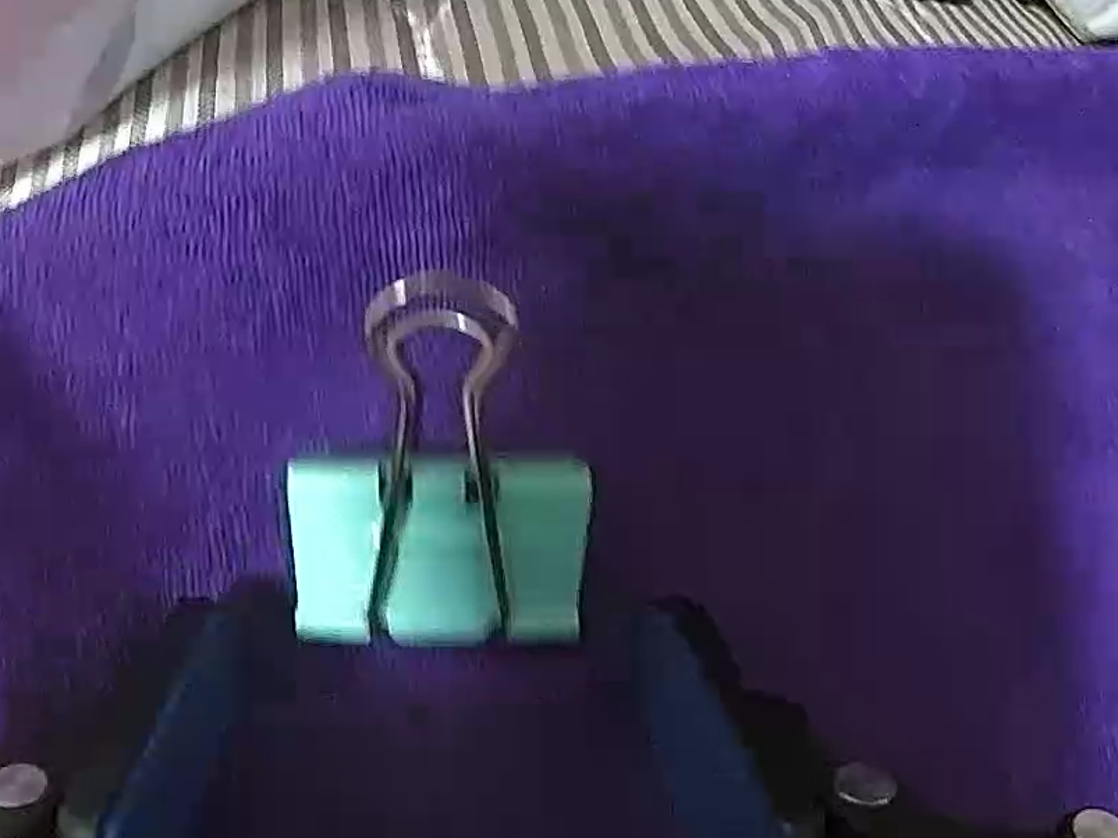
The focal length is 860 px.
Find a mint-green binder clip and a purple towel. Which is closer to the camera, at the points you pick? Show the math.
Mint-green binder clip: pixel (410, 549), depth ~ 11.5 cm
Purple towel: pixel (851, 322), depth ~ 15.0 cm
Depths: 11.5 < 15.0
Answer: mint-green binder clip
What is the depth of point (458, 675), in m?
0.121
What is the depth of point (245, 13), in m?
0.200
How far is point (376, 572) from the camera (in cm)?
11.6
